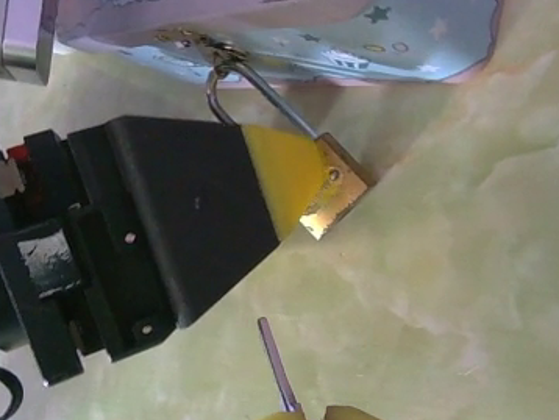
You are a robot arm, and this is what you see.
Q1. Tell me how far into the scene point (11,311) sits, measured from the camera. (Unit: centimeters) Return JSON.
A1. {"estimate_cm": 17}

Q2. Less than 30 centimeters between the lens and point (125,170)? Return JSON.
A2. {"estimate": true}

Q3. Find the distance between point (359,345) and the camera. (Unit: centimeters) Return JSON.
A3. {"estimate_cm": 21}

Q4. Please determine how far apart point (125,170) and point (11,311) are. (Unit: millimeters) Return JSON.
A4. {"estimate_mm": 53}

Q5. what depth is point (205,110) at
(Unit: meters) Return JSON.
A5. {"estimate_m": 0.30}

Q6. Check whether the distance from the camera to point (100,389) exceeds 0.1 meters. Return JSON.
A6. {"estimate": true}

